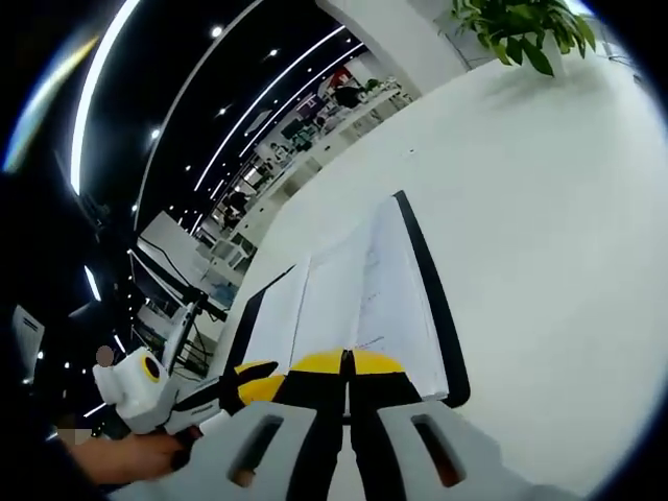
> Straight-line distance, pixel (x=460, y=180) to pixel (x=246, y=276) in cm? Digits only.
75.6
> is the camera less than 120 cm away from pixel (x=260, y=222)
no
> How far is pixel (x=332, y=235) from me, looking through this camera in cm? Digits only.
43.1
